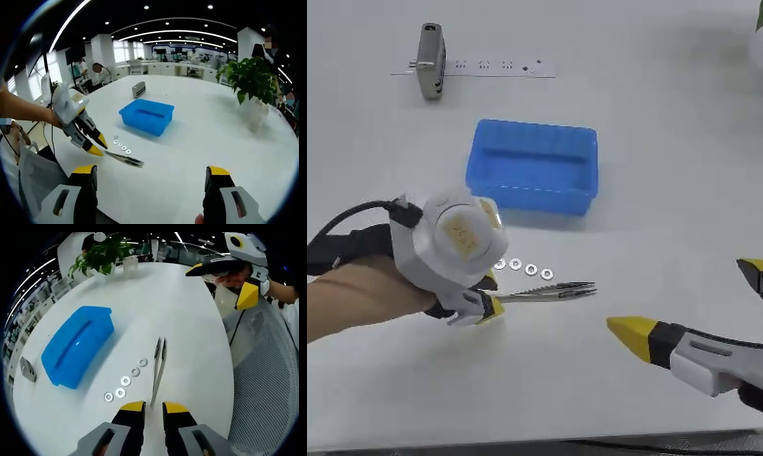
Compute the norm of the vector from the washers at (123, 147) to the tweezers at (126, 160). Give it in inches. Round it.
2 inches
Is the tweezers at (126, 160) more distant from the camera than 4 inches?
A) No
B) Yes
B
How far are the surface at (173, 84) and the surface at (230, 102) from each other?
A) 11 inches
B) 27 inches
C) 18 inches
C
